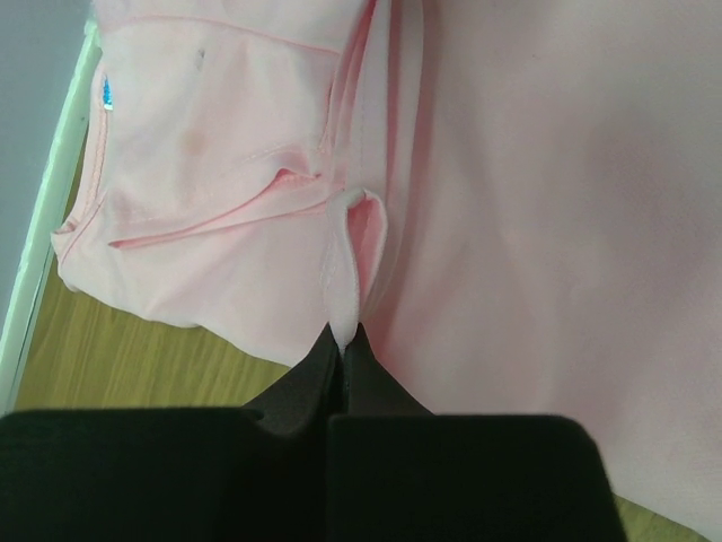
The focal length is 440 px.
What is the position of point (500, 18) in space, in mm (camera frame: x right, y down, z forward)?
(55, -103, 175)

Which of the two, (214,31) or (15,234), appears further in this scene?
(15,234)

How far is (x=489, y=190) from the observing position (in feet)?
0.588

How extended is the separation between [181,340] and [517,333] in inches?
7.32

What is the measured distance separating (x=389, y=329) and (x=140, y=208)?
153 millimetres

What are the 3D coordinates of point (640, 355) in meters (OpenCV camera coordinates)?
(0.103, 0.029, 0.163)

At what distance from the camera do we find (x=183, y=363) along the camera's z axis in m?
0.256

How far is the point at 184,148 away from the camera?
0.231 meters

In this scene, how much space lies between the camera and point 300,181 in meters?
0.219

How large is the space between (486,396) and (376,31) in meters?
0.147

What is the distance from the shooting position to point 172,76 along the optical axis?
229 mm

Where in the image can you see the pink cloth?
(350, 254)

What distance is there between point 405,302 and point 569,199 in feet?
0.251

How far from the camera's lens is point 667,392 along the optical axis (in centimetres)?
15.9

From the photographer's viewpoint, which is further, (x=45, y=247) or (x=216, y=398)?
(x=45, y=247)

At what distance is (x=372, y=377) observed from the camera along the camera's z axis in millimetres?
95

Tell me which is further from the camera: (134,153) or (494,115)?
(134,153)

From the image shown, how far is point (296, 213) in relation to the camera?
8.68 inches
